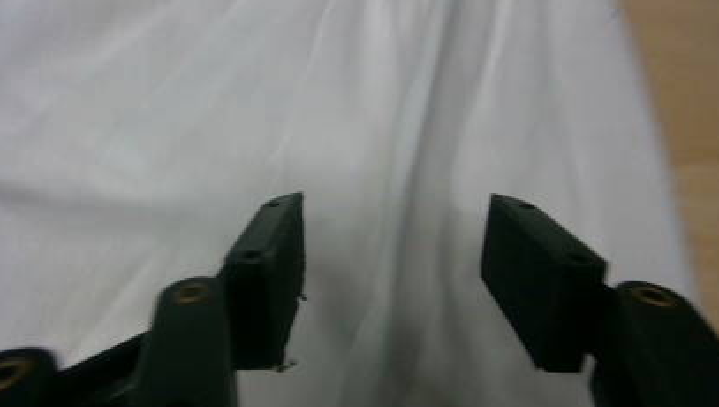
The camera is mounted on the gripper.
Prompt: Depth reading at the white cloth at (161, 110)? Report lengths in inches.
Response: 6.5 inches

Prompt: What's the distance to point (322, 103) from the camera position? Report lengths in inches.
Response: 6.7 inches

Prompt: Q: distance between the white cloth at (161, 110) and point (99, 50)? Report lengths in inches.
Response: 1.9 inches

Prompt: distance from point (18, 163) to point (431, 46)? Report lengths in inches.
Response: 7.0 inches

